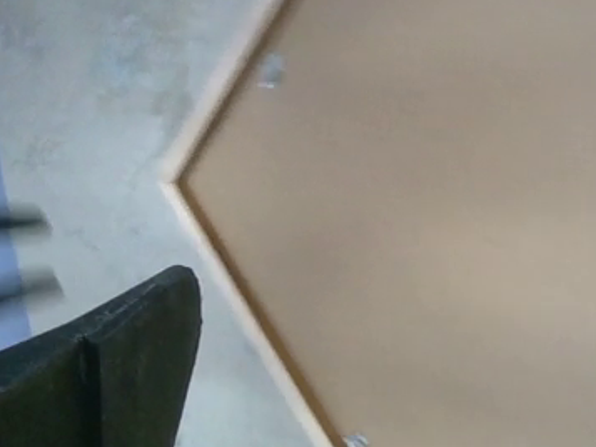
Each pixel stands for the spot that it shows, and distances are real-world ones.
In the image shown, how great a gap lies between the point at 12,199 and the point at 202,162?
30.0 centimetres

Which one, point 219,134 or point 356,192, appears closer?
point 356,192

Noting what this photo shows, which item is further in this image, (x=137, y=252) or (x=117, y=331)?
(x=137, y=252)

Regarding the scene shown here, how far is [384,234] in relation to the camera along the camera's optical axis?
1.165 ft

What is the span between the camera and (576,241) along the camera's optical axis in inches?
10.91

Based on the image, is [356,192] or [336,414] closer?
[356,192]

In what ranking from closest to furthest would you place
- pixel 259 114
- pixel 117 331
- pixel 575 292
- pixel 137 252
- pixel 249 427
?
pixel 117 331
pixel 575 292
pixel 259 114
pixel 249 427
pixel 137 252

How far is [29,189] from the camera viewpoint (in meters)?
0.66

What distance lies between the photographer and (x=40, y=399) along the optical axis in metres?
0.09

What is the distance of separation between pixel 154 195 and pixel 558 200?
303 mm

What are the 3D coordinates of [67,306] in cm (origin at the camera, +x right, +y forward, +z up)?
(-19.0, 65.3, -6.9)

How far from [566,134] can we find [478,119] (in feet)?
0.14

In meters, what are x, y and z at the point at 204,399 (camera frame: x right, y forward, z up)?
(-0.062, 0.520, -0.121)

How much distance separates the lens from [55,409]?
97 millimetres

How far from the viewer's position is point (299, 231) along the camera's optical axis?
1.324 ft

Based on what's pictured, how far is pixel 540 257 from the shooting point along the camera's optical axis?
29.2 centimetres

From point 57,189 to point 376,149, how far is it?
1.154ft

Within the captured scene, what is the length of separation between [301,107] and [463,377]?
0.521ft

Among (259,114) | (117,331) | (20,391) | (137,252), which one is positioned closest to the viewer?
(20,391)

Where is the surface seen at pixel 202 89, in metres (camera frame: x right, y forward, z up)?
(-0.054, 0.442, 0.079)

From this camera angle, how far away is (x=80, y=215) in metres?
0.60

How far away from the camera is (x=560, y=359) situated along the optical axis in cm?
29.5

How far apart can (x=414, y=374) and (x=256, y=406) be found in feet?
0.48
